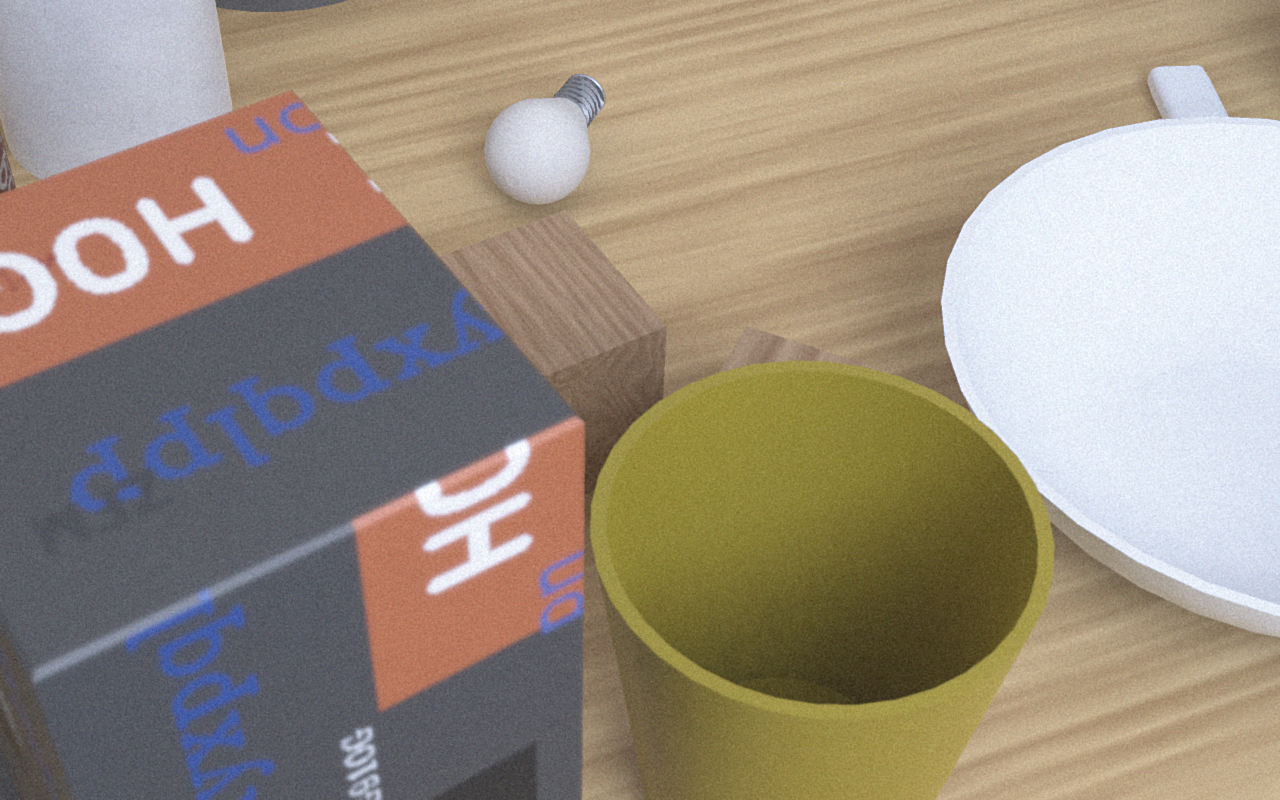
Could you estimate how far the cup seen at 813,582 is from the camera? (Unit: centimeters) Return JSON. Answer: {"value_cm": 41.3}
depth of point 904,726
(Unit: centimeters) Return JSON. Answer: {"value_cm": 32.6}
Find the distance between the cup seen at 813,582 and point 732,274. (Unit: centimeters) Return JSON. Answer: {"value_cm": 14.3}
